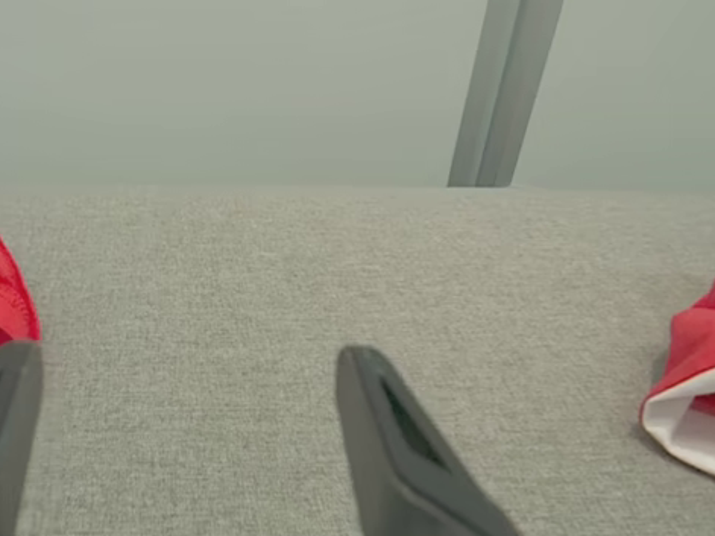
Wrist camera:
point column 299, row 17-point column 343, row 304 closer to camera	Point column 343, row 304
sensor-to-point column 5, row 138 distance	70 cm
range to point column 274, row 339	31 cm
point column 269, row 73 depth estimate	74 cm
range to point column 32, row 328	28 cm
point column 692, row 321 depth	30 cm
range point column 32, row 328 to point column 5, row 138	50 cm
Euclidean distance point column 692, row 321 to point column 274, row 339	15 cm
